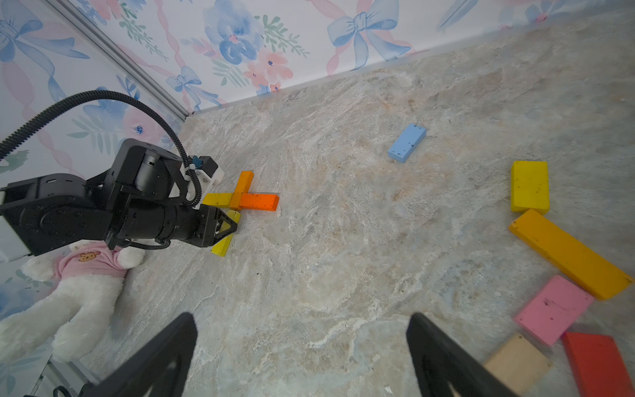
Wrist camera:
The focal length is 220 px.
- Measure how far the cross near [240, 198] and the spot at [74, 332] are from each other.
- 37.9 cm
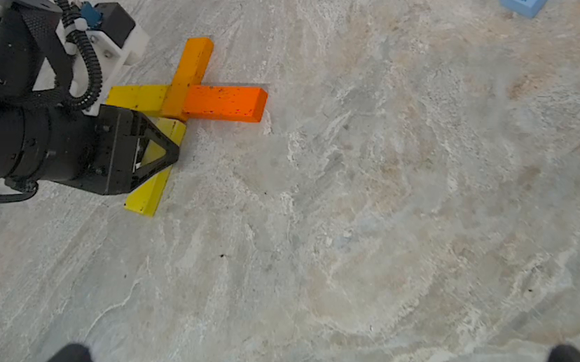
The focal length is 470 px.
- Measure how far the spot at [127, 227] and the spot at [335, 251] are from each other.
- 22.2 cm
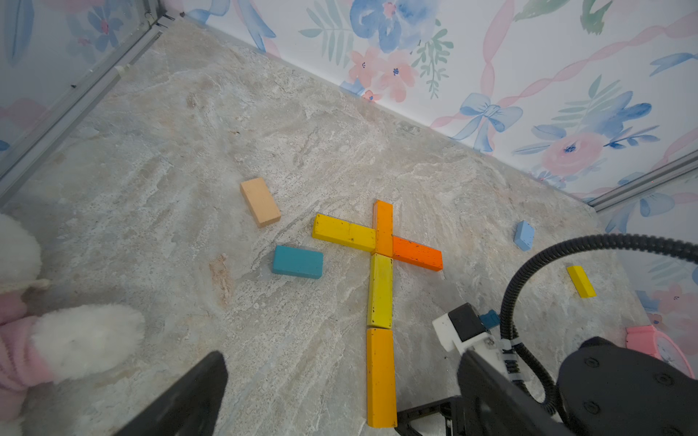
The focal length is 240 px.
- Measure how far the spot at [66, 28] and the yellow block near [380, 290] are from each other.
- 51.8 cm
